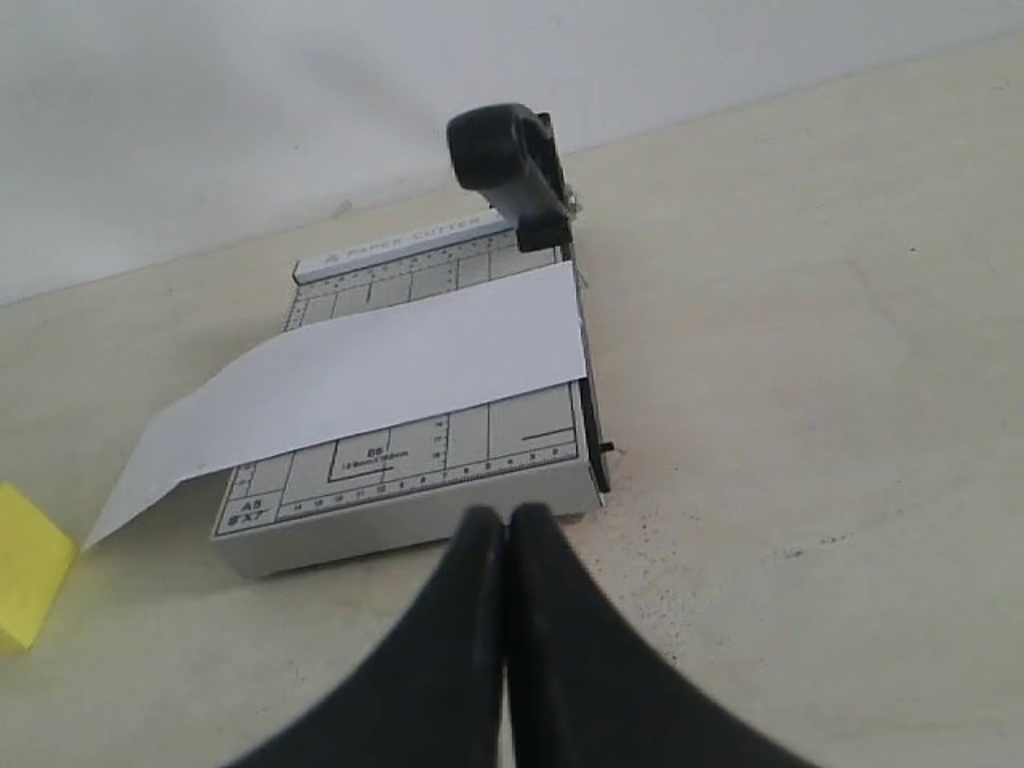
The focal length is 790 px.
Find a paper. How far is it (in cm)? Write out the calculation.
Position in the image: (496, 340)
Edge pixels: (130, 459), (576, 306)
Apparent size = √((576 - 130)² + (459 - 306)²) = 472 px
Actual size ≈ 25.8 cm
Distance from the camera = focal length · actual size / apparent size = 790 · 25.8 / 472 = 43.2 cm
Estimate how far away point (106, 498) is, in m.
0.466
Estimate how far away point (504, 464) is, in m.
0.339
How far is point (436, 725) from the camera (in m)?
0.064
